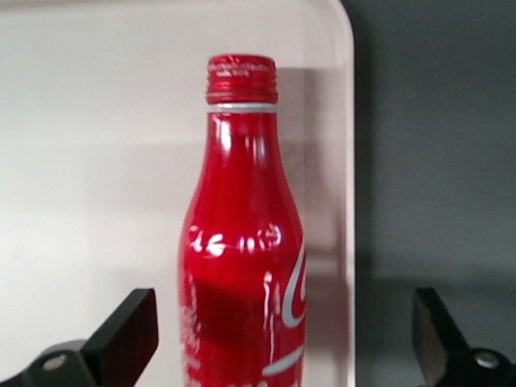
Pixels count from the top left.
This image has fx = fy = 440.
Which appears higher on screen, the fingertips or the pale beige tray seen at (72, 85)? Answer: the pale beige tray seen at (72, 85)
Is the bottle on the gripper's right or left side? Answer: left
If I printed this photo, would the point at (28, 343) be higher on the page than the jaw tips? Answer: no
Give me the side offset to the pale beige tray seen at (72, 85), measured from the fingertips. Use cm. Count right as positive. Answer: -11.3
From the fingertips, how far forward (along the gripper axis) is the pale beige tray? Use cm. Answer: 8.0
